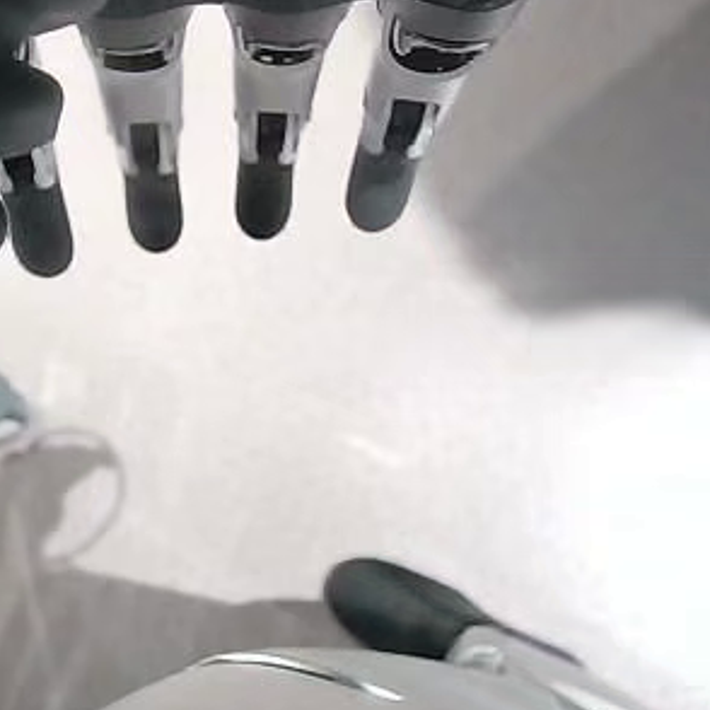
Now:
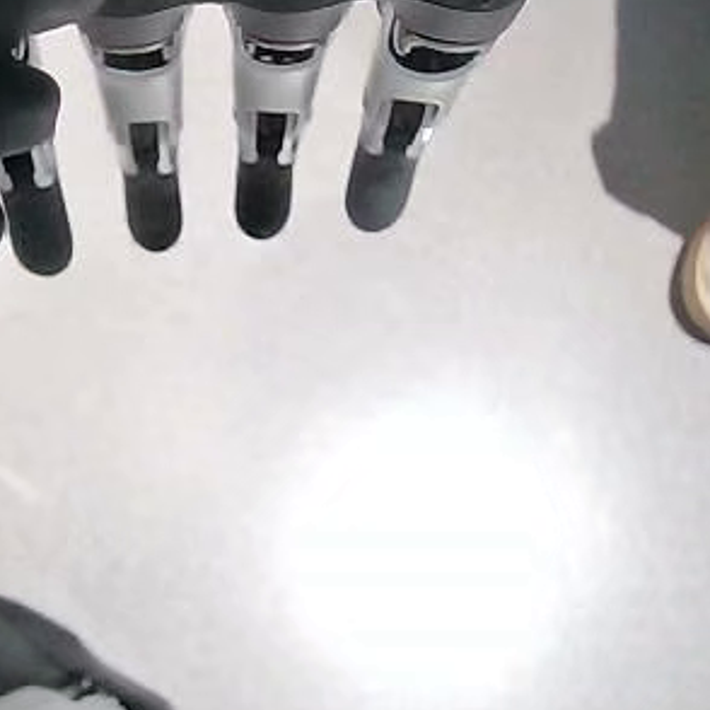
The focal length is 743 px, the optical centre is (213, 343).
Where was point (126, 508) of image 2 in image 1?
[493, 469]
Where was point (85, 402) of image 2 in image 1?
[435, 370]
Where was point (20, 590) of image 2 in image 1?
[400, 552]
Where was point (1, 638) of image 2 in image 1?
[396, 597]
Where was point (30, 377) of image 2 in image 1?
[377, 354]
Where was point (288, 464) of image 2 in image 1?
[666, 412]
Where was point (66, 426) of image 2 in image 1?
[419, 395]
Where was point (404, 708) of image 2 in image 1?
out of view
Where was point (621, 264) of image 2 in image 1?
out of view
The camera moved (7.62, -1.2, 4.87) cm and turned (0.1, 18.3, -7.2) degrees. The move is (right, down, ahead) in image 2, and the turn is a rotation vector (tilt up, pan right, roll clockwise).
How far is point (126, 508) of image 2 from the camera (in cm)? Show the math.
In image 1: (493, 469)
Lens distortion: small
With the camera's turn undone = (493, 469) rotated by (-0.1, -18.3, 7.2) degrees = (227, 480)
Parallax in x = 227 - 126 = 101 px
Pixels from centre = 227 - 213 = 14 px
Depth = (focal length × move right - pixels from centre × move ahead) / parallax = (743 × 7.62 - 14 × 4.87) / 101 = (5661.66 - 68.18) / 101 = 5593.48 / 101 = 55.4 cm
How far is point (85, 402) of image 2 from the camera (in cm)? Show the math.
In image 1: (435, 370)
Lens distortion: small
With the camera's turn undone = (435, 370) rotated by (-0.1, -18.3, 7.2) degrees = (187, 382)
Parallax in x = 187 - 85 = 102 px
Pixels from centre = 187 - 213 = -26 px
Depth = (focal length × move right - pixels from centre × move ahead) / parallax = (743 × 7.62 - (-26) × 4.87) / 102 = (5661.66 - (-126.62)) / 102 = 5788.28 / 102 = 56.7 cm
